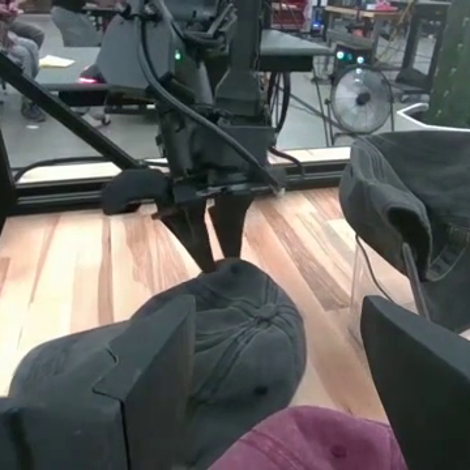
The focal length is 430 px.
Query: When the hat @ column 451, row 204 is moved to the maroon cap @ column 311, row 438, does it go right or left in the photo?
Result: Left
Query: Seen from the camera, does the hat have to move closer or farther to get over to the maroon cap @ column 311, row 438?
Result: Closer
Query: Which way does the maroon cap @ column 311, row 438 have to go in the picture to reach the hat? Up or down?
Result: Up
